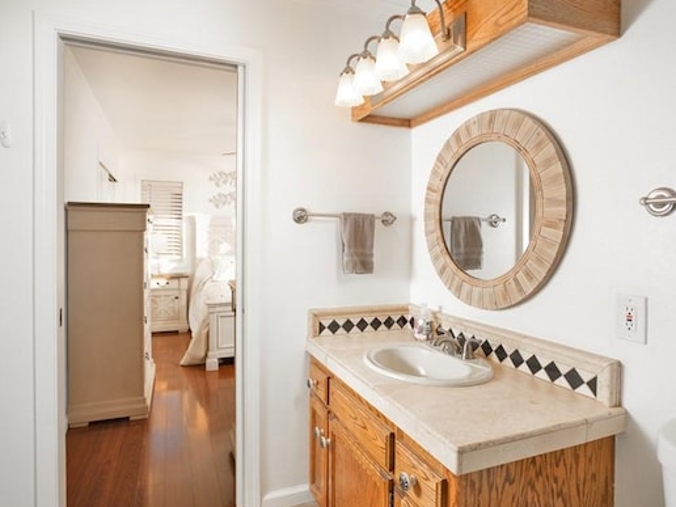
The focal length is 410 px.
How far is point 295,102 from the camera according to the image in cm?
201

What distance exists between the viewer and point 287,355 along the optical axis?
2.00 m

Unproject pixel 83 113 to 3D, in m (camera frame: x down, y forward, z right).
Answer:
(-1.06, 3.20, -1.92)

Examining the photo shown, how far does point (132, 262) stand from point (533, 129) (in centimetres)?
269

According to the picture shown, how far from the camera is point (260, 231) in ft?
6.35

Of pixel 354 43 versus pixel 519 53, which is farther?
pixel 354 43

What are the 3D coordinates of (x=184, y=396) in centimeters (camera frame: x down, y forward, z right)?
(119, 346, -128)

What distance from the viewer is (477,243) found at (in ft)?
5.69

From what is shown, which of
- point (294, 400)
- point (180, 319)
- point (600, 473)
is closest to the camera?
point (600, 473)

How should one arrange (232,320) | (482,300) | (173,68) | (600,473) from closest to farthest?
(600,473)
(482,300)
(173,68)
(232,320)

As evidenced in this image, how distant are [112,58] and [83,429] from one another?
8.31 ft

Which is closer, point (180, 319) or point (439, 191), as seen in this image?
point (439, 191)

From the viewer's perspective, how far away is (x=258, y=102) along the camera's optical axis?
76.0 inches

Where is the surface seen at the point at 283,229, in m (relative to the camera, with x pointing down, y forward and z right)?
(-0.11, 1.99, -0.26)

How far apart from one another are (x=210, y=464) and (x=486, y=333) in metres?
1.81

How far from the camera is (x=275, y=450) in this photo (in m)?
1.99

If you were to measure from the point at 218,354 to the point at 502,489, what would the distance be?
11.7 feet

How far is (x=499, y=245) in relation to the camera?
1604 mm

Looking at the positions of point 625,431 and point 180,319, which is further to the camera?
point 180,319

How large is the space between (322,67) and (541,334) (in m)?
1.57

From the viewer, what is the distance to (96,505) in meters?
2.05

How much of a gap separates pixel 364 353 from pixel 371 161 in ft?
3.23

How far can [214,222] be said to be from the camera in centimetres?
595
